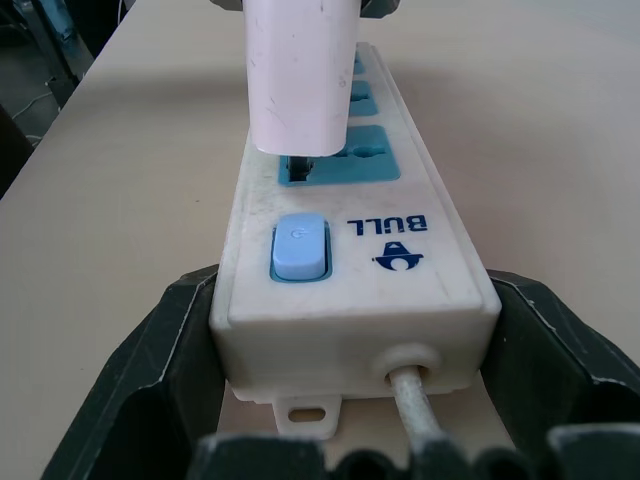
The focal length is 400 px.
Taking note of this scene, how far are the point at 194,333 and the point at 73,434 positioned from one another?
0.84 inches

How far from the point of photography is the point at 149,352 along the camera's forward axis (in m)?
0.062

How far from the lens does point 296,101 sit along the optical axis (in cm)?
8.1

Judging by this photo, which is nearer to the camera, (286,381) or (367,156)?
(286,381)

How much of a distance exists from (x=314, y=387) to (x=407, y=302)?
28mm

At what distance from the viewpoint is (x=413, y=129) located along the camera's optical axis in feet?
0.400

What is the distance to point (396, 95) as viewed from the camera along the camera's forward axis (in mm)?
141

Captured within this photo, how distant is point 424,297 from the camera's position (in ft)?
0.234

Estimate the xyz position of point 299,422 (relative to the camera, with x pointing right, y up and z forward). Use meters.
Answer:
(-0.004, -0.043, 0.092)

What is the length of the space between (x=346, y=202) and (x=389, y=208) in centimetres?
1.0

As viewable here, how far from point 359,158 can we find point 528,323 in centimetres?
5.9

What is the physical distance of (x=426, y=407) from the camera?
0.074 m

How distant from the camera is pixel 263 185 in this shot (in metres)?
0.100

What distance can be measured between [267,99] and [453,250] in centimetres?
4.9

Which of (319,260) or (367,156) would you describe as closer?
(319,260)

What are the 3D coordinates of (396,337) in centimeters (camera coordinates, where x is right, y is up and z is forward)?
(1.5, -1.8, 7.3)

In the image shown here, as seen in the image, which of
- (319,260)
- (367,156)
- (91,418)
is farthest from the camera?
(367,156)

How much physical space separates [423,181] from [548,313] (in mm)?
44

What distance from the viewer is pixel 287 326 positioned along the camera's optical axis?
0.234 feet

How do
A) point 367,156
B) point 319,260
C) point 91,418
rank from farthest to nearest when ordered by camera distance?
point 367,156 > point 319,260 > point 91,418

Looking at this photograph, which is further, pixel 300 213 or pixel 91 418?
pixel 300 213

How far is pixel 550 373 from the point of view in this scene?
0.208ft

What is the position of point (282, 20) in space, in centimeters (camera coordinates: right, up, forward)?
(-0.6, 4.0, 7.2)
